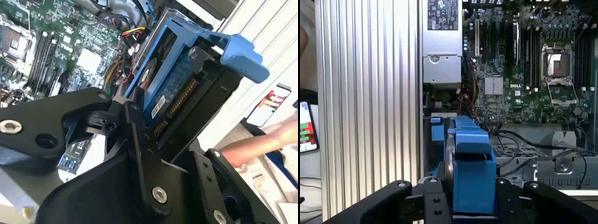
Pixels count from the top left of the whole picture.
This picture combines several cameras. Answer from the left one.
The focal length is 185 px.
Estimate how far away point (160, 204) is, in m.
0.06
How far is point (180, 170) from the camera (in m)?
0.09
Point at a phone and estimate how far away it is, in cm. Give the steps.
Location: (275, 104)
Opposite edges: (253, 124), (282, 88)
Size in pixels = sqrt((282 - 253)**2 + (124 - 88)**2) = 46 px
Real size ~ 15.7 cm
Distance = focal length * real size / size in pixels = 185 * 15.7 / 46 = 63.1 cm
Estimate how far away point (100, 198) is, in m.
0.06
